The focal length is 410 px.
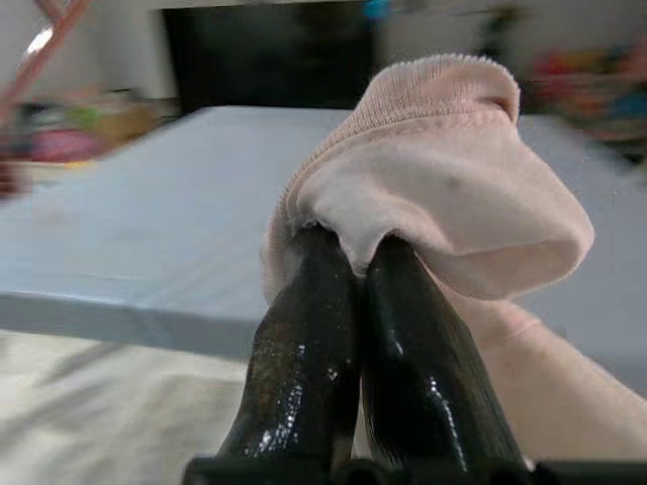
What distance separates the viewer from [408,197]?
83 mm

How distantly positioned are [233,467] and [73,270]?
1.147 ft

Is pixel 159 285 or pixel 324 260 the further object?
pixel 159 285

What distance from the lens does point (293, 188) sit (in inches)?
3.45

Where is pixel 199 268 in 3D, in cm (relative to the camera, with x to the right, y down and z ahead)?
(-9.7, 2.4, 33.2)

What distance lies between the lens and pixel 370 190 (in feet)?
0.27

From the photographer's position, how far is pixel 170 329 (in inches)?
11.34

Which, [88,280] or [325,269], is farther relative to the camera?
[88,280]

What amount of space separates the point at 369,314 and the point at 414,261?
0.01 m

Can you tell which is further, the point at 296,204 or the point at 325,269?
the point at 296,204

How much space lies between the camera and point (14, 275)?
1.137 feet

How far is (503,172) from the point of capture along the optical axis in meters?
0.09

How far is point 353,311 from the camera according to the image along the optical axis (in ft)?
0.21

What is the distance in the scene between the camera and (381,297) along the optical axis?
6.4 centimetres

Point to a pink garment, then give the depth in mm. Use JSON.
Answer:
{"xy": [444, 192], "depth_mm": 83}

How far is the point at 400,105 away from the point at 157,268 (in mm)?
299

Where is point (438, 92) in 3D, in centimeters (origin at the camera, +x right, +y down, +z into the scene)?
(2.4, -3.0, 8.6)

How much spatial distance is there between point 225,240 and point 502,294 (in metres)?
0.30
